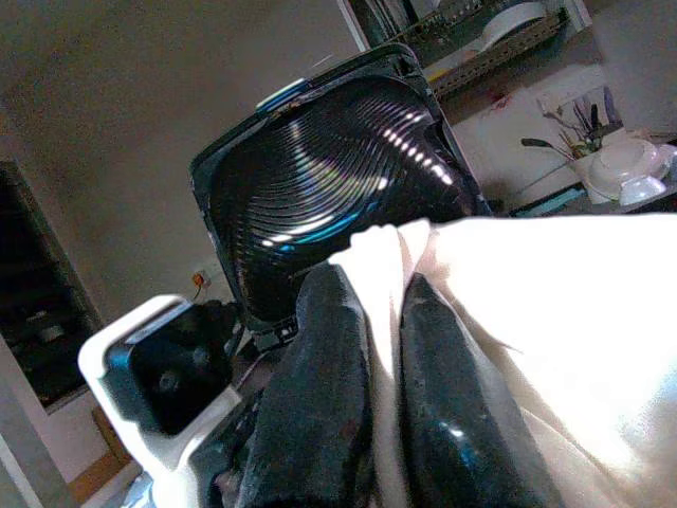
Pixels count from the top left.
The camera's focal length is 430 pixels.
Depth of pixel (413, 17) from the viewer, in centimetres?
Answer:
Approx. 128.5 centimetres.
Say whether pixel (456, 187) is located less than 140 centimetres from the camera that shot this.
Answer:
Yep.
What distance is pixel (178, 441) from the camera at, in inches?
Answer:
Approx. 6.3 inches.
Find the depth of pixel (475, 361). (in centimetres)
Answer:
Approx. 6.5 centimetres.
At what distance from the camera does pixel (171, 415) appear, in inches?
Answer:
Approx. 6.2 inches.
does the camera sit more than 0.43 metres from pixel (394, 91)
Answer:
Yep.
